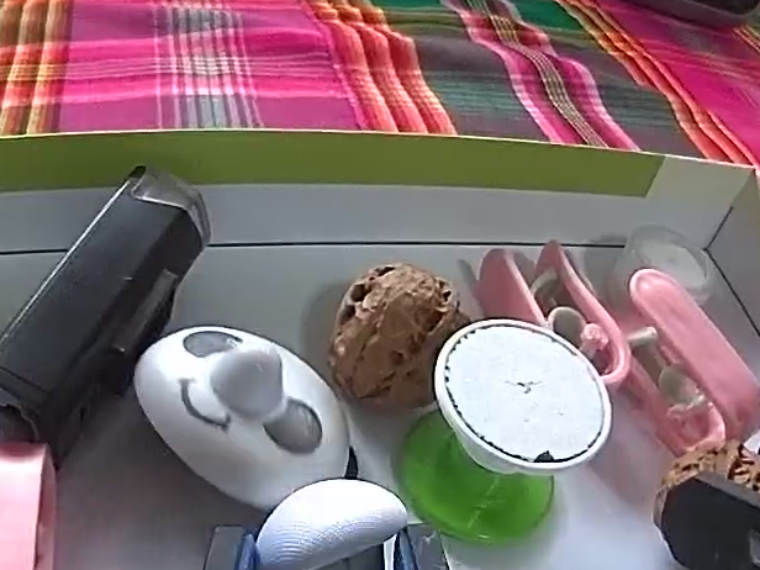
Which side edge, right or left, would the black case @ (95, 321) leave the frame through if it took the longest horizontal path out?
Right.
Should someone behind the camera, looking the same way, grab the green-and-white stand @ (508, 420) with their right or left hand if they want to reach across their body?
Left.
